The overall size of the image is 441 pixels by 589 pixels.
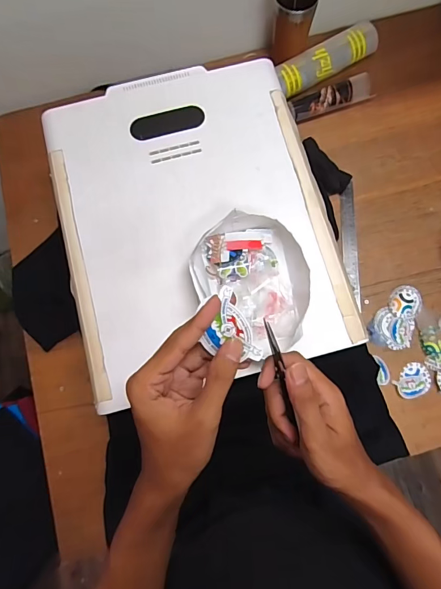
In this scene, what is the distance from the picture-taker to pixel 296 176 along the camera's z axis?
59.6 cm

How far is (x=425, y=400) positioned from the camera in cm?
67.9

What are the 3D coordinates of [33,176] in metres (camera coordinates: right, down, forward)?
(-0.402, -0.252, 0.817)

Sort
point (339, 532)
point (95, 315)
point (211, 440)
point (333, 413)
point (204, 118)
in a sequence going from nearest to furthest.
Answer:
point (211, 440) < point (333, 413) < point (339, 532) < point (95, 315) < point (204, 118)

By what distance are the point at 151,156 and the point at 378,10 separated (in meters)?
1.756

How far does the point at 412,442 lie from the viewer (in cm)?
66.7

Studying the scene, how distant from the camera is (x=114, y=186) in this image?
603 mm

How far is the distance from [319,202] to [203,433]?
0.430m

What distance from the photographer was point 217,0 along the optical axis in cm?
79.2

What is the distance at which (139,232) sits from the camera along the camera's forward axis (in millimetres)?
588

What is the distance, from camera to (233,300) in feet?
0.993

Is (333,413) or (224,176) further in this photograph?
(224,176)

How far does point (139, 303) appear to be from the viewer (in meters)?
0.565

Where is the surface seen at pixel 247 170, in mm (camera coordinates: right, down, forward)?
(44, -196, 605)

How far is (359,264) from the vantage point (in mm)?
741

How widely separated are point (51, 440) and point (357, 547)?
0.519 meters

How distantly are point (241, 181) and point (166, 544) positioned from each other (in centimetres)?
48.5

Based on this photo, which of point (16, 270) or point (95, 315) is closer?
point (95, 315)

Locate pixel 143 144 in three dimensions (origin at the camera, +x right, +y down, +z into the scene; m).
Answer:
(-0.124, -0.242, 0.616)

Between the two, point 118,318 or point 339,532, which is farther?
point 118,318

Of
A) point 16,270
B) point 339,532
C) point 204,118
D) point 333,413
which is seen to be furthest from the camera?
point 16,270

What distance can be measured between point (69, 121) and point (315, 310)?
0.494m

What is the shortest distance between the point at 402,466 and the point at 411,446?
857mm
